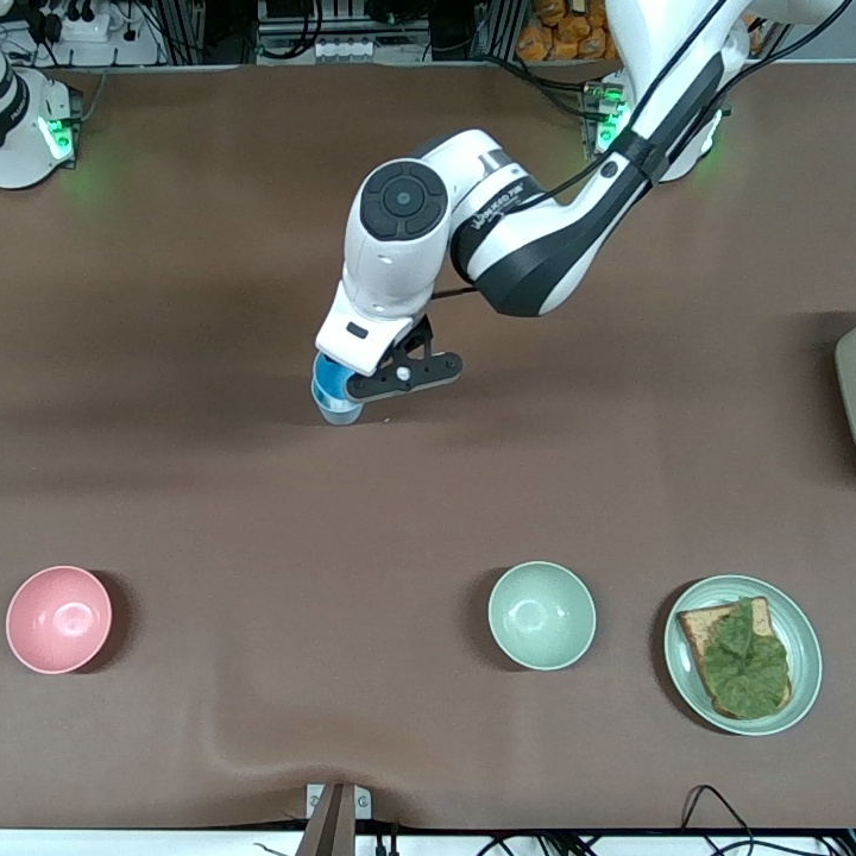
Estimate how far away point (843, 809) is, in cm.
94.0
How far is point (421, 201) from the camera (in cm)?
60.5
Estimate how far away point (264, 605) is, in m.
1.041
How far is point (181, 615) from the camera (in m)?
1.041
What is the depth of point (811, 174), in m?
1.260
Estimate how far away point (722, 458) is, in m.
1.099
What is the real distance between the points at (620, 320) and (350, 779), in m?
0.750
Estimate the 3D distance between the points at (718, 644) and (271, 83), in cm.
109.3
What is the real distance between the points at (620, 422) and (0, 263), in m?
0.972
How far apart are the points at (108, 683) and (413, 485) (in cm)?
47.9
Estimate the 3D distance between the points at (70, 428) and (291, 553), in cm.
37.4
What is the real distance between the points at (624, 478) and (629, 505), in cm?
3.9
